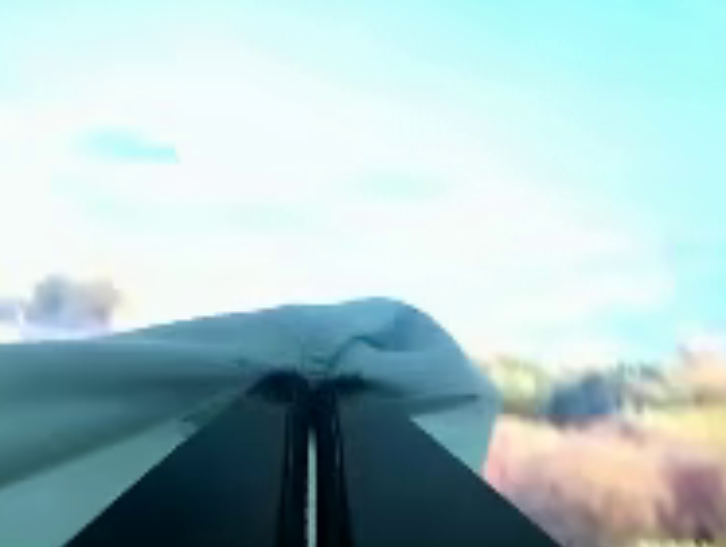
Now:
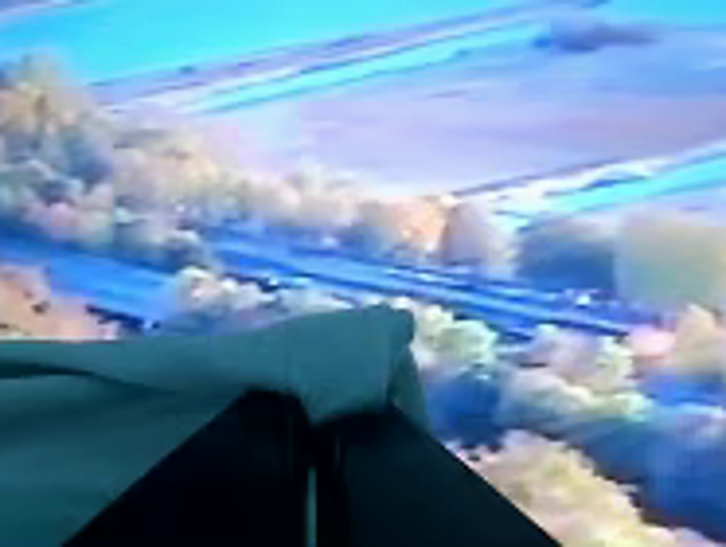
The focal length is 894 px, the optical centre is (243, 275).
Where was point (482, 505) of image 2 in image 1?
on the gripper
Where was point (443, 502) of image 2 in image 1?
on the gripper
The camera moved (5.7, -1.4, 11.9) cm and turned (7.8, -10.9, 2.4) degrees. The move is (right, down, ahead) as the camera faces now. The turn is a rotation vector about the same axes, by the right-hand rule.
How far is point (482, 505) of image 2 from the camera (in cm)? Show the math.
Match in image 1: it moves with the camera, so can't triangulate
Estimated depth ≈ 11.5 cm
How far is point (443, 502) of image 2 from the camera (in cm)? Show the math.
Match in image 1: it moves with the camera, so can't triangulate
Estimated depth ≈ 11.4 cm
